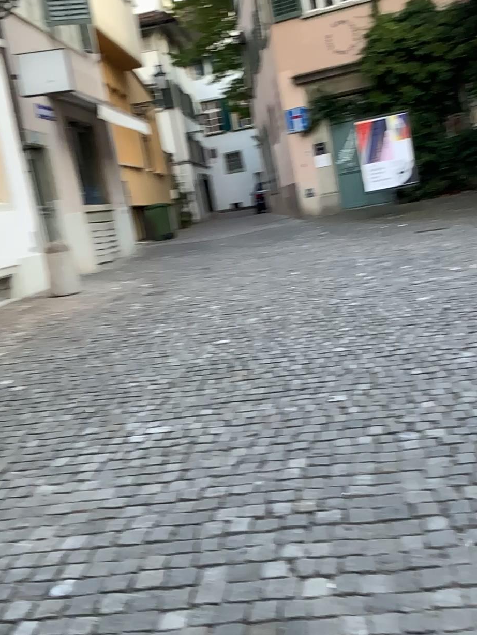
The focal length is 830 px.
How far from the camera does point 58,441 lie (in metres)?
4.36

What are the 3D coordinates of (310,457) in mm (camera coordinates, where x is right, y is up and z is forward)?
(317, -615, 3624)

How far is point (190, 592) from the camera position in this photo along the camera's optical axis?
8.56 feet

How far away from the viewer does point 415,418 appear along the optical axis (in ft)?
12.8

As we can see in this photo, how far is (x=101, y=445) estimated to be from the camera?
4198 millimetres

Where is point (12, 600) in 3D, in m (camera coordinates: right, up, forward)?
(-0.73, -0.91, 2.73)

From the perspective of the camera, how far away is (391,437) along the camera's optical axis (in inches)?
146

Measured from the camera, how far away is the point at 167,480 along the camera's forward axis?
3.58 m

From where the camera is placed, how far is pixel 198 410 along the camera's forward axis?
15.1ft

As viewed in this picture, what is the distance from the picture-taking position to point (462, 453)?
3377 millimetres

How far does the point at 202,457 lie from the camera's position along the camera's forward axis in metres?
3.83
